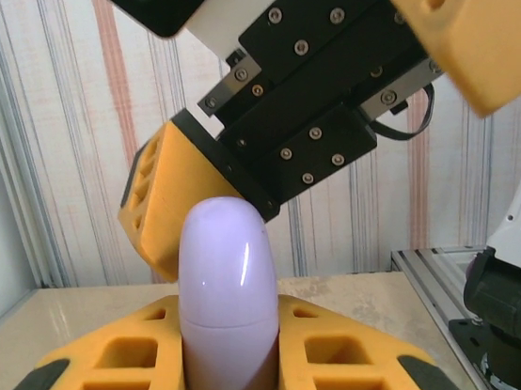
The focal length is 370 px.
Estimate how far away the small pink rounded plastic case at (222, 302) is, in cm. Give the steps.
Real size ≈ 1.9 cm
Edges: (179, 303), (276, 301)
Size in pixels = √((276 − 179)² + (303 − 301)²) = 97 px
Distance from the camera = focal length × real size ÷ size in pixels = 370 × 1.9 ÷ 97 = 7.2 cm
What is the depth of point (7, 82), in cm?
71.1
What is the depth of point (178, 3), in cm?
13.5
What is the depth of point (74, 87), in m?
0.700
